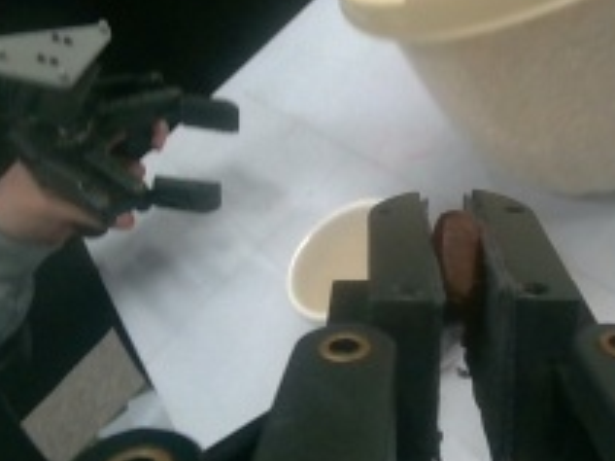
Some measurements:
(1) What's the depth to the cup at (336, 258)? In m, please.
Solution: 0.303 m
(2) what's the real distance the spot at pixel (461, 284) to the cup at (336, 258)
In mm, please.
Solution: 210 mm
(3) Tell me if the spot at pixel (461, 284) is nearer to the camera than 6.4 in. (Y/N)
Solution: Y
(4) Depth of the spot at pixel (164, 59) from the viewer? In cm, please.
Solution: 128.3 cm
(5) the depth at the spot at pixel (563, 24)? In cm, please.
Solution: 20.8 cm
